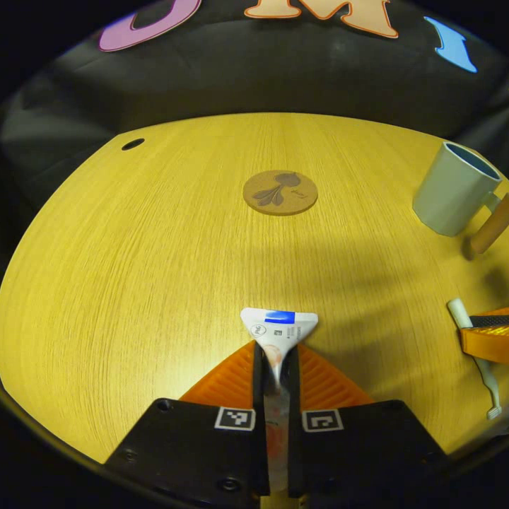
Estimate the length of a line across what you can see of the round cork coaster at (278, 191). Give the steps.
True span ~ 8.4 cm
Opposite edges: (243, 192), (317, 192)
Span in the image = 317 - 243 = 74 px
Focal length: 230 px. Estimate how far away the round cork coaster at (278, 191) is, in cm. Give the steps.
Depth = focal length * true span / span in the image = 230 * 8.4 / 74 = 26.1 cm
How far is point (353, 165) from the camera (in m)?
0.296
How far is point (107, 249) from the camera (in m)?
0.192
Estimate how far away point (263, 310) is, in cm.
16.3
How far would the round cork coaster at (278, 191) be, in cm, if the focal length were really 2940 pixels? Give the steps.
Depth = focal length * true span / span in the image = 2940 * 8.4 / 74 = 333.7 cm
